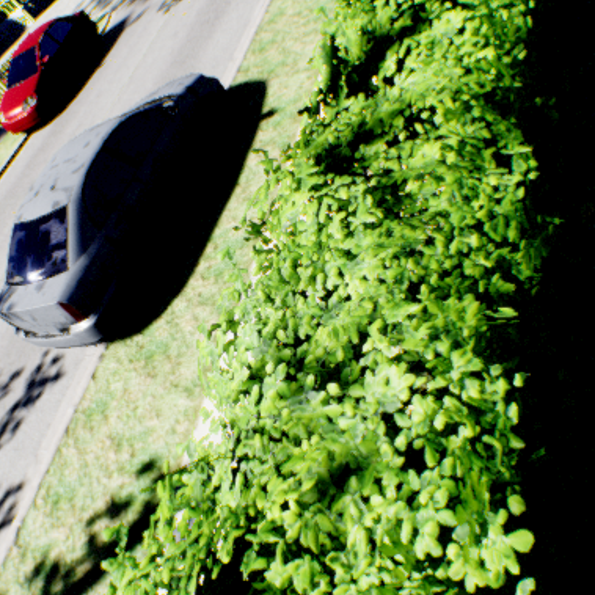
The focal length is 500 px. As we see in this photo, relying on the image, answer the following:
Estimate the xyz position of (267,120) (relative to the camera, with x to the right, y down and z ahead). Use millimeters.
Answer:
(-478, -2612, 7483)

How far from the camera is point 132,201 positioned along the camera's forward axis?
6059 mm

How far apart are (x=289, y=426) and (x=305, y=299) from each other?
30.8 inches

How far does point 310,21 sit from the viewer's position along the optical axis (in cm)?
877

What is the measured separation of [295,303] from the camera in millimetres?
2469

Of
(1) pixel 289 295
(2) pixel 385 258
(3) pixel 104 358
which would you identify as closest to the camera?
(2) pixel 385 258

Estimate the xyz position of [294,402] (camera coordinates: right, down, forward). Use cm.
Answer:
(-2, 40, 191)

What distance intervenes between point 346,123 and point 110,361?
4.29 metres

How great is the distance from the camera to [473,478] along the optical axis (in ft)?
5.06

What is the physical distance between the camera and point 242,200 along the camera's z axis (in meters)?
6.55

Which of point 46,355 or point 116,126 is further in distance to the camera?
point 46,355

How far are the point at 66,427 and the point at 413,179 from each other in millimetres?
4938

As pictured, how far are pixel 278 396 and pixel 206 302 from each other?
3.79 m

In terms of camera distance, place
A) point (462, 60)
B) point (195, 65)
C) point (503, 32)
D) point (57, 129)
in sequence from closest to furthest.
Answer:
point (503, 32)
point (462, 60)
point (195, 65)
point (57, 129)

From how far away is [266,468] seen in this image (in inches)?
72.1

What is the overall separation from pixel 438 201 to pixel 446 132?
40 centimetres

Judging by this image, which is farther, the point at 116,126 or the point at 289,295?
the point at 116,126

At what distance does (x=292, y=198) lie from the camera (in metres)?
2.65

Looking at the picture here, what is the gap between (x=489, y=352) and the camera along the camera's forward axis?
1970 mm

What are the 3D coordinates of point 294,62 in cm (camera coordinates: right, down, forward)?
(-10, -375, 816)

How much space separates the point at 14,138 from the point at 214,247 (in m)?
12.8

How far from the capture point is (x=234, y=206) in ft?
21.5

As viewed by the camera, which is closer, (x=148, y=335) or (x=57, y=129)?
(x=148, y=335)
